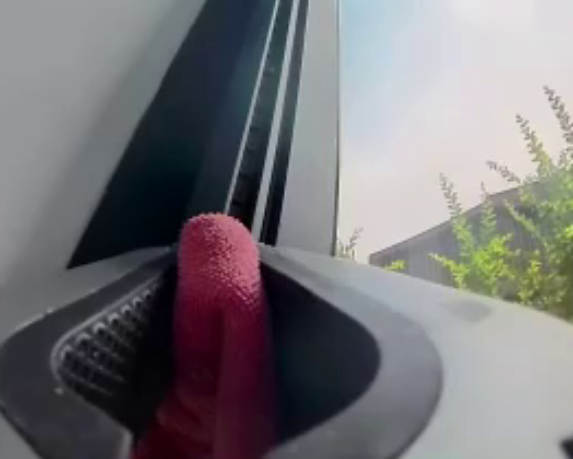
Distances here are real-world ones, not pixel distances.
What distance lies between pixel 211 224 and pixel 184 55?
139 millimetres

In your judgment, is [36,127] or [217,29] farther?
[217,29]

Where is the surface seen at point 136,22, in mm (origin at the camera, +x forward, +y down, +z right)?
(154, -117, -88)

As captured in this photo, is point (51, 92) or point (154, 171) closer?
point (51, 92)

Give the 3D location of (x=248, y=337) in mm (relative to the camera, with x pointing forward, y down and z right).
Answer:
(96, 30, -10)

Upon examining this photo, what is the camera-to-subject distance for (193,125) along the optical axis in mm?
173

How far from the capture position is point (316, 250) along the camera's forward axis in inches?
7.48

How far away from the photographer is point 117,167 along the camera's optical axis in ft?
0.474

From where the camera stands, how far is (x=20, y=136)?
0.107 meters

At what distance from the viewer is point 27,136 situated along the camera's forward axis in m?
0.109

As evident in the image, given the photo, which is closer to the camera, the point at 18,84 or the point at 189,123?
the point at 18,84

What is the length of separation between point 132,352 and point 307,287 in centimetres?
5.0

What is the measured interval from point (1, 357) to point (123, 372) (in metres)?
0.041

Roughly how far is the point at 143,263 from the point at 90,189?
0.065 m

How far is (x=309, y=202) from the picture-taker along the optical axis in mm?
192

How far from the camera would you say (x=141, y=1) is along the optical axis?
0.156m

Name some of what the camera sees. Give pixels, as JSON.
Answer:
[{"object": "red cloth", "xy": [200, 418]}]

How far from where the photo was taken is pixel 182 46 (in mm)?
181
